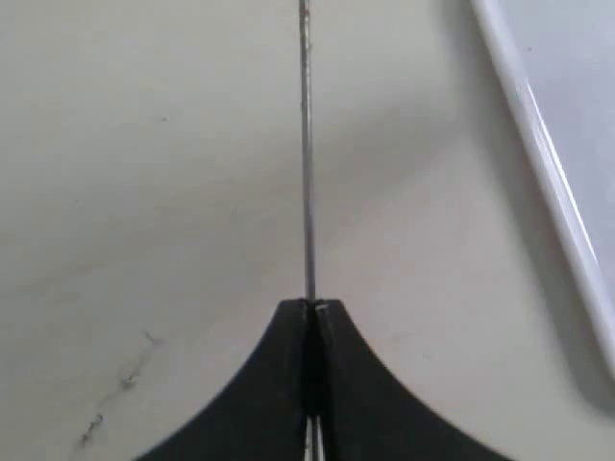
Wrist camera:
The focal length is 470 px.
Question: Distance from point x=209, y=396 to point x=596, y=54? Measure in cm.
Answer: ~27.3 cm

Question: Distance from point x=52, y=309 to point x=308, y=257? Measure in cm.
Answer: ~12.2 cm

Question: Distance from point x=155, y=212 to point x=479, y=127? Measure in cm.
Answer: ~17.5 cm

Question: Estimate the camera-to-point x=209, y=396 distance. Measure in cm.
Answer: ~22.1 cm

